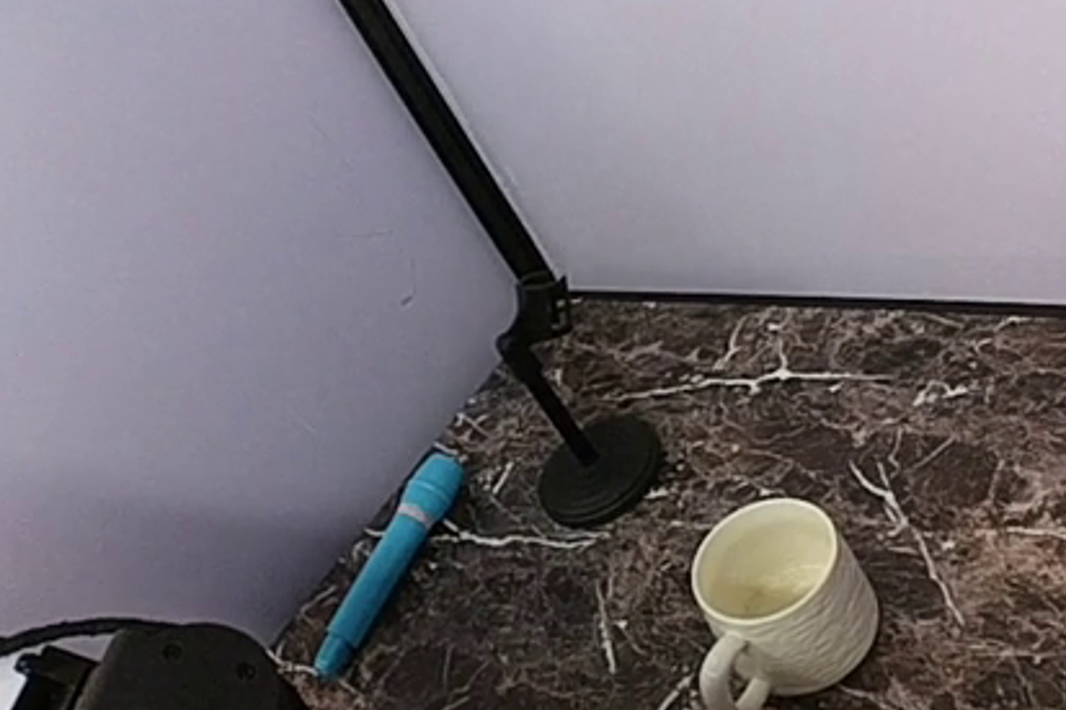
The real-world width of the white mug is close to 3.6 inches.
The 3D distance between the blue microphone at column 432, row 491 and the white mug at column 775, row 646 comes to 16.0 inches.
The camera is separated from the blue microphone by 31.1 inches.
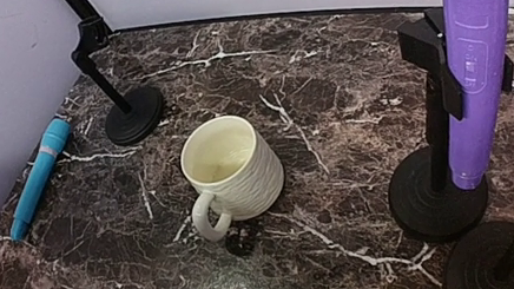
The 3D distance between the stand at column 134, row 116 and the blue microphone at column 59, row 129 comes to 6.4 inches.
The camera is separated from the blue microphone by 27.4 inches.
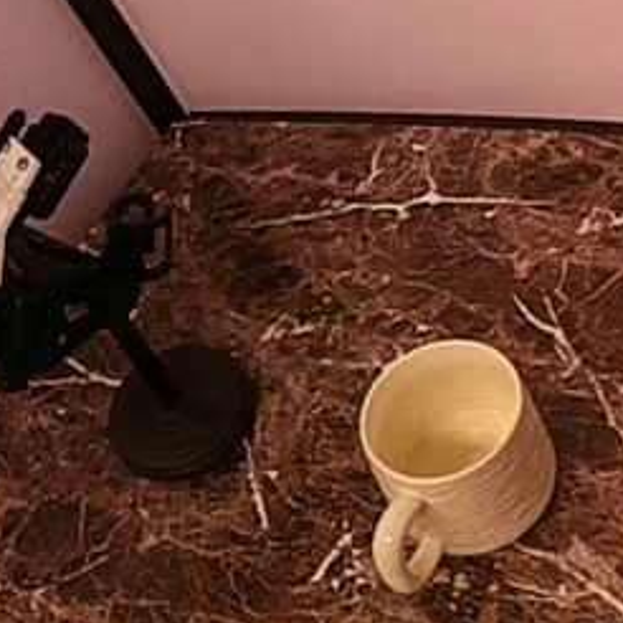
The camera is separated from the mug by 19.0 inches.
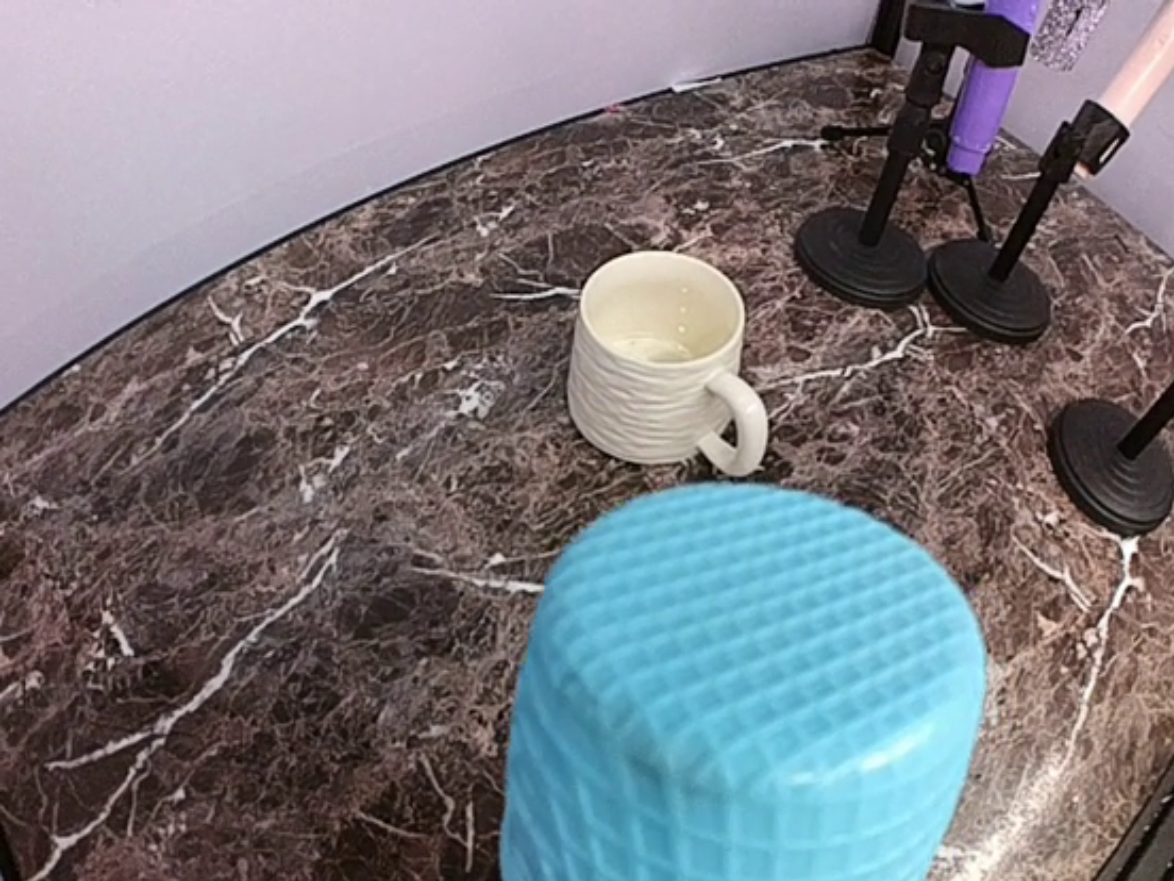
The camera is separated from the mug at column 653, row 388 by 14.6 inches.
